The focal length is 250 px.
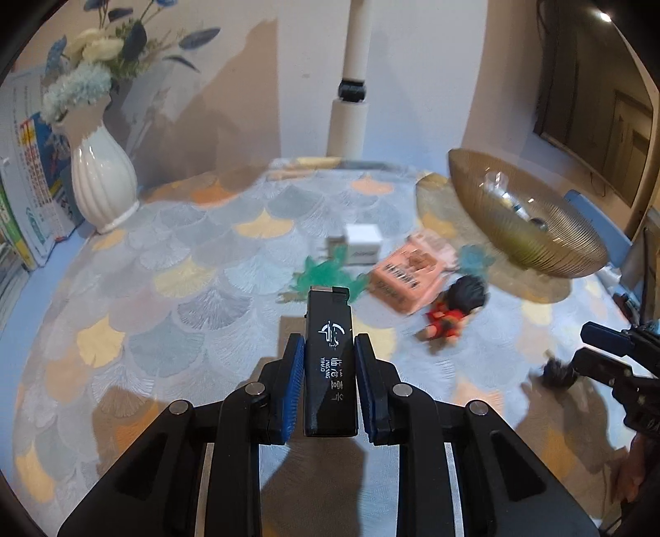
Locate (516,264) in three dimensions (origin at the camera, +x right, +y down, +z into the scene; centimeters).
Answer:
(21.8, -1.4, 23.3)

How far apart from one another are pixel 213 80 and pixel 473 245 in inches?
15.74

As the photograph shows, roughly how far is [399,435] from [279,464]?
72 mm

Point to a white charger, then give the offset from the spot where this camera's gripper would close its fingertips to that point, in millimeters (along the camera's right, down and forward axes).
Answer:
(363,246), offset (29, -58, 68)

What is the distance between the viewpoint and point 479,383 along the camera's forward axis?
5.36 inches

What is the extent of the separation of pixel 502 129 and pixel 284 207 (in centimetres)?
47.7

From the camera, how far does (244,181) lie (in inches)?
11.23

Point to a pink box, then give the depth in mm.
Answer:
(408, 273), 181 mm

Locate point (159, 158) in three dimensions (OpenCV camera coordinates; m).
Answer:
(-0.278, -0.195, 0.320)

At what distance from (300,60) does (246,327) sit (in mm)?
357

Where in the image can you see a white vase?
[103, 182]

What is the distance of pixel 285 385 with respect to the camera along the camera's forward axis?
0.083m

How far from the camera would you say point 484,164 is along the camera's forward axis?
0.318 metres

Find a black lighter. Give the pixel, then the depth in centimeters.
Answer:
[330, 364], 11.0 centimeters

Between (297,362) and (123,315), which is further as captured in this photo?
(123,315)

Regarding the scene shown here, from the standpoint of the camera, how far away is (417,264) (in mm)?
189

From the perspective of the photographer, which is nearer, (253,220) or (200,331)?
(200,331)

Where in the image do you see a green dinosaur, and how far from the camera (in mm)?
[326, 273], 180 mm

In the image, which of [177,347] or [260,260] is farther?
[260,260]

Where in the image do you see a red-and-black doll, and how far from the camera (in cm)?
[458,306], 16.1 cm

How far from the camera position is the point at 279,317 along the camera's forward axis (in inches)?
6.49

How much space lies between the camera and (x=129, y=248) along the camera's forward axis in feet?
0.654

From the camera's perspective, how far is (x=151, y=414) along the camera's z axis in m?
0.104
